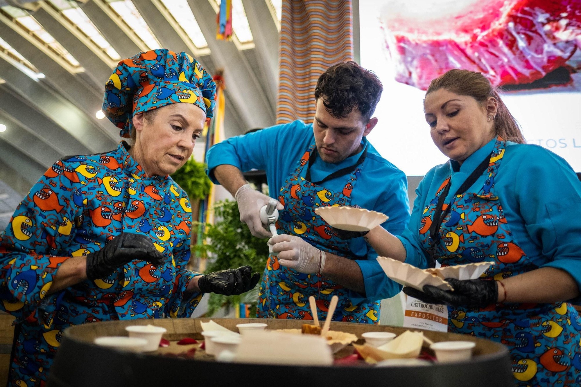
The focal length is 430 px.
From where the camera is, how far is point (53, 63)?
25.8 feet

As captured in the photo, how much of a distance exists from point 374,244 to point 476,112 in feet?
2.00

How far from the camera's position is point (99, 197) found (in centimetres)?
143

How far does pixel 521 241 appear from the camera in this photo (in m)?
1.34

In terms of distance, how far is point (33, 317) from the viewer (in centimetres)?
127

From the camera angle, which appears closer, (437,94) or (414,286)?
(414,286)

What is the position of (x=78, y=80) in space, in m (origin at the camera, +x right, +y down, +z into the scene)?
(-4.20, -2.23, 8.48)

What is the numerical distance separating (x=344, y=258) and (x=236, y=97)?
6.69 meters

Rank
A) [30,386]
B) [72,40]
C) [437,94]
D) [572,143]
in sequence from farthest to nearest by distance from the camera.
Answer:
[72,40]
[572,143]
[437,94]
[30,386]

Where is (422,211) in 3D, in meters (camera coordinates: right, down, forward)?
(0.52, 0.07, 1.69)

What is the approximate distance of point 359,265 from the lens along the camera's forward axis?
1714 mm

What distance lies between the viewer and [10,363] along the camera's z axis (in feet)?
4.63

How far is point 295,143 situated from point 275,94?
5.66 metres

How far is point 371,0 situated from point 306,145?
2.59 metres

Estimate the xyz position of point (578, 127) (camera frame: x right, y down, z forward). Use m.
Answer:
(2.32, -0.54, 3.44)

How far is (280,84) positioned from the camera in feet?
12.7

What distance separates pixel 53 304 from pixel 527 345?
1436mm

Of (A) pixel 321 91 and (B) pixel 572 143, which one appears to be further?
(B) pixel 572 143

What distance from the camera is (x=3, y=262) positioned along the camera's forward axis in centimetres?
128

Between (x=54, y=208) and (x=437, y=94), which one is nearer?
(x=54, y=208)

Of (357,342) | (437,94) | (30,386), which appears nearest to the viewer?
(357,342)

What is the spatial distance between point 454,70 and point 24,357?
1.79 metres

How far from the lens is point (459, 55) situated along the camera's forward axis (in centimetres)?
380
